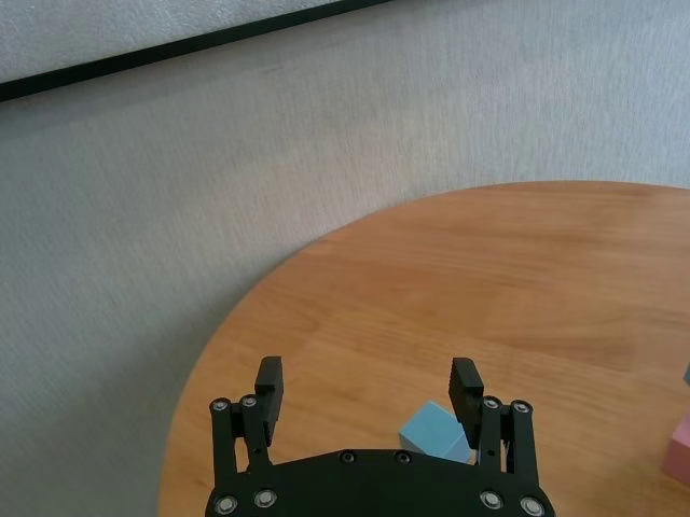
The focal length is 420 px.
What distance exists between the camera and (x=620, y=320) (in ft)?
1.07

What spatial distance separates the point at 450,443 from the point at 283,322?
215 mm

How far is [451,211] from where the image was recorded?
20.74 inches

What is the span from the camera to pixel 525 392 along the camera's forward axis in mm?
290

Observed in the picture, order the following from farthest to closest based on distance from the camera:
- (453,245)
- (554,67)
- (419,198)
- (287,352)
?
(554,67)
(419,198)
(453,245)
(287,352)

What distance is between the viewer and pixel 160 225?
44.3 cm

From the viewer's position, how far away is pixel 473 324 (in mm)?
355

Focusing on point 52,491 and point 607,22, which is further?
point 607,22

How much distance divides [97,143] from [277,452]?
1.035 ft

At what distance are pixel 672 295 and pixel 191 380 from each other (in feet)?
1.33

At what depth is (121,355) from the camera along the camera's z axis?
47.6 centimetres

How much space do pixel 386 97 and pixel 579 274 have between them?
0.30 meters

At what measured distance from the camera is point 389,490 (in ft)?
0.34

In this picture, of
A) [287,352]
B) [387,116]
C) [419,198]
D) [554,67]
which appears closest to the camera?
[287,352]

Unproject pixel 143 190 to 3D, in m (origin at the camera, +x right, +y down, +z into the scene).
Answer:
(-0.196, -0.073, 0.421)

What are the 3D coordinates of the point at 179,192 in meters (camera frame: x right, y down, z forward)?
(-0.167, -0.074, 0.439)

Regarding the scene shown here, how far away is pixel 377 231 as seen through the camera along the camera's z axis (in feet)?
1.73

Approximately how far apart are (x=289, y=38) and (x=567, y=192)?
365 millimetres

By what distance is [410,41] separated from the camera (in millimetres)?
503

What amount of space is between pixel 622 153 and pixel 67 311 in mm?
950

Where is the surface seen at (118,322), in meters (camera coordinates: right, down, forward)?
(-0.243, 0.065, 0.459)

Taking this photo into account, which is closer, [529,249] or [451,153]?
[529,249]

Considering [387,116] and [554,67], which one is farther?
[554,67]
